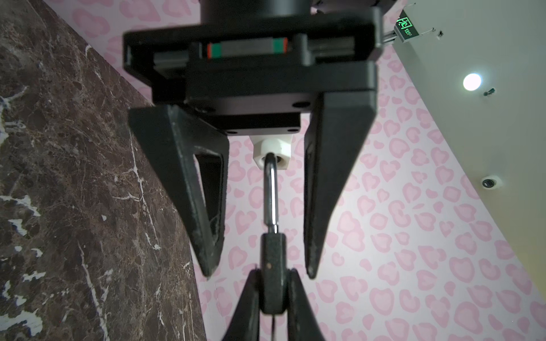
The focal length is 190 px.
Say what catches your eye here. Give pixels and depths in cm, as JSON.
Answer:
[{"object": "black lock", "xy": [273, 254], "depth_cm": 8.1}]

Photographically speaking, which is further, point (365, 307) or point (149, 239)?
point (365, 307)

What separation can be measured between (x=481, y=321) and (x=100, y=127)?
1.068 metres

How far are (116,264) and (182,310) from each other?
0.217m

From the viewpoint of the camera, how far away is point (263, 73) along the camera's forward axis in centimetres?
6.7

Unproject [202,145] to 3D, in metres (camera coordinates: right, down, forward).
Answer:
(-0.033, -0.012, 0.092)

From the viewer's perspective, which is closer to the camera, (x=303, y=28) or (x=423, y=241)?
(x=303, y=28)

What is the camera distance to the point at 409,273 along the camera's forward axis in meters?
0.582

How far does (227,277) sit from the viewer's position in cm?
59.4

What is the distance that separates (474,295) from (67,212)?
38.48 inches

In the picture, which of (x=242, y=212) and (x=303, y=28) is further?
(x=242, y=212)

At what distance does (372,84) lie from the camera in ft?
0.211

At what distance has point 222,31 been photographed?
0.067 meters

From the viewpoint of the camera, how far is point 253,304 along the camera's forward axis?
0.067 meters

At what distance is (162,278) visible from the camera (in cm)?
42.4

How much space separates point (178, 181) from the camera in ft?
0.258

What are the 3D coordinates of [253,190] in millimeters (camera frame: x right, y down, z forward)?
(-64, 64, 665)

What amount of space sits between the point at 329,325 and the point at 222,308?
31.6 cm
